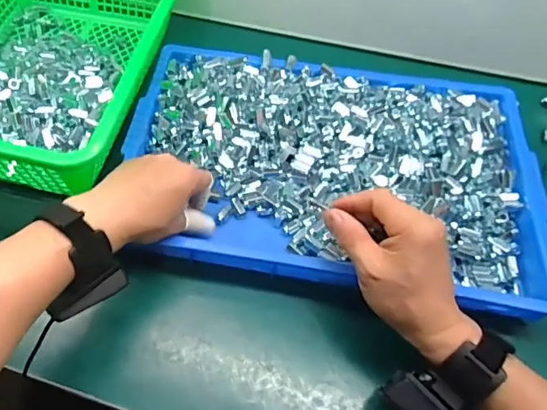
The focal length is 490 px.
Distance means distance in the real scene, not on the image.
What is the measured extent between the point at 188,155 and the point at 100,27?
283 millimetres

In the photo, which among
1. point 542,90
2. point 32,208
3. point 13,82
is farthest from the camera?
point 542,90

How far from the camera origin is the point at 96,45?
65.1cm

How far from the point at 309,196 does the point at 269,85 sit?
14.6cm

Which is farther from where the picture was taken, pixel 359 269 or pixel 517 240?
pixel 517 240

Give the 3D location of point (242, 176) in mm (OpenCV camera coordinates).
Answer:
(-37, -32, 546)

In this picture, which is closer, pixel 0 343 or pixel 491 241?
pixel 0 343

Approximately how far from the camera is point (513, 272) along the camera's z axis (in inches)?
20.74

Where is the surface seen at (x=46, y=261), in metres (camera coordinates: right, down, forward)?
(-0.161, 0.040, 0.321)

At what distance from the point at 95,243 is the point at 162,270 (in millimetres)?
143

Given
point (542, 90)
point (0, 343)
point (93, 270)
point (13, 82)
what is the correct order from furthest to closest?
point (542, 90)
point (13, 82)
point (93, 270)
point (0, 343)

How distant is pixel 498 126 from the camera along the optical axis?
1.977 ft

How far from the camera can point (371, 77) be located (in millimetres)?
627

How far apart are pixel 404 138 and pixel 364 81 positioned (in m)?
0.093

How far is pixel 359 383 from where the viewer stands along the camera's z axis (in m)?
0.462

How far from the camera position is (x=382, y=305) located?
41.3cm

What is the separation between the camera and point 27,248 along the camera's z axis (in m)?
0.318

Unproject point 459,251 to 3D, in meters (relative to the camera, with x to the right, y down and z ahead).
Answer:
(0.179, 0.047, 0.523)

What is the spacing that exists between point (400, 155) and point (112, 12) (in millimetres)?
455

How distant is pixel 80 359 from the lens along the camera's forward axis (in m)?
0.449

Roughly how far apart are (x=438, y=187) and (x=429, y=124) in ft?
0.252

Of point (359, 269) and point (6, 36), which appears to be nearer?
point (359, 269)

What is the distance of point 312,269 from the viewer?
46.7cm
